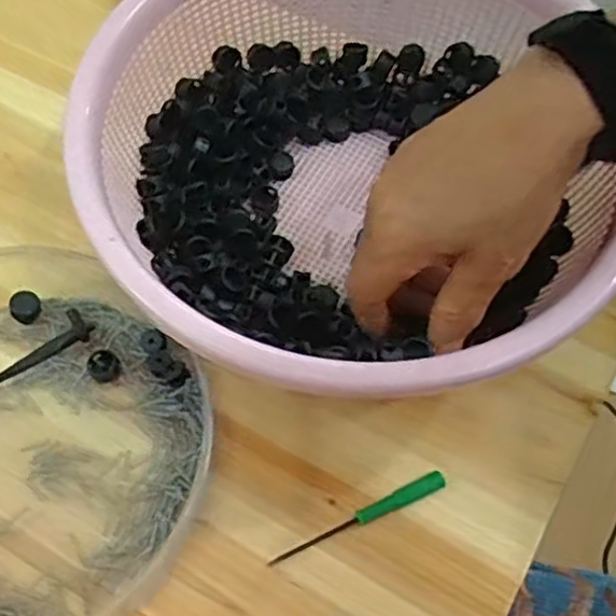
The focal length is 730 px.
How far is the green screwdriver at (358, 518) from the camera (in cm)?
37.2
